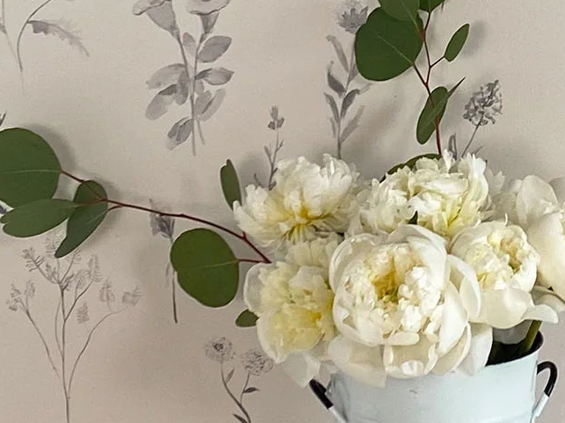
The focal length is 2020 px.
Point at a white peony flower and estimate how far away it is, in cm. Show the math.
Location: (404, 307)
Edge pixels: (338, 247), (478, 368)
Span in pixels = √((478 - 338)² + (368 - 247)²) = 185 px
Real span ≈ 10.7 cm
Depth = focal length · real span / span in pixels = 2020 · 10.7 / 185 = 116.8 cm
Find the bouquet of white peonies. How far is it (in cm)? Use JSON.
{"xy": [378, 231], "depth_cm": 121.3}
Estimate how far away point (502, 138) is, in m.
1.36
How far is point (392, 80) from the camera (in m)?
1.36
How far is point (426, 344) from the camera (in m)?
1.17
